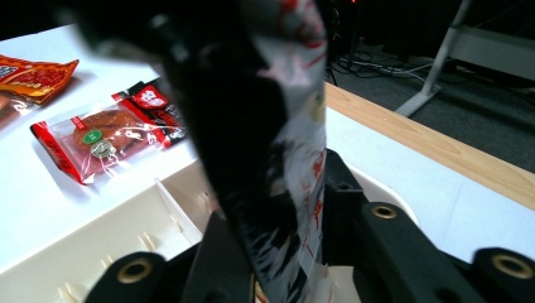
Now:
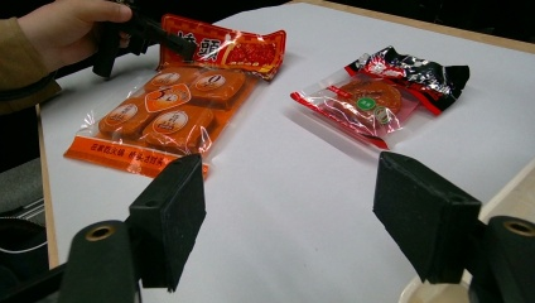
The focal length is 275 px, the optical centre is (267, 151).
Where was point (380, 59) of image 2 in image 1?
[151, 88]
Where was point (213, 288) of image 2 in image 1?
out of view
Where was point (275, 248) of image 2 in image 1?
out of view
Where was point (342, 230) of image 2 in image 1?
out of view
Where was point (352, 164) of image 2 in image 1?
[55, 200]
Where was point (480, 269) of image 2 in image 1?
on the gripper
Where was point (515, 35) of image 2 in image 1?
[398, 55]
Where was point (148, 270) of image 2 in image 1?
on the gripper
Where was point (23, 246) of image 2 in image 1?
out of view
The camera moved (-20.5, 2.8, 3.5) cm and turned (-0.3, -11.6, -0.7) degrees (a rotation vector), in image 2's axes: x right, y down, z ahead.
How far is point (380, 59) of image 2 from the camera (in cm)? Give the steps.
Match in image 1: (151, 88)
Lens distortion: small
Without the rotation = (151, 88) rotated by (0.3, 11.6, 0.7) degrees = (213, 89)
Parallax in x = 213 - 380 = -167 px
Pixels from centre = 213 - 267 = -54 px
Depth = (focal length * move right - pixels from centre * move ahead) / parallax = (275 * (-20.5) - (-54) * 3.5) / (-167) = (-5637.5 - (-189)) / (-167) = -5448.5 / (-167) = 32.6 cm
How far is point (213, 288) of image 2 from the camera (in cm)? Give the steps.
Match in image 1: out of view, so can't triangulate
Depth by eye ~ 17.3 cm
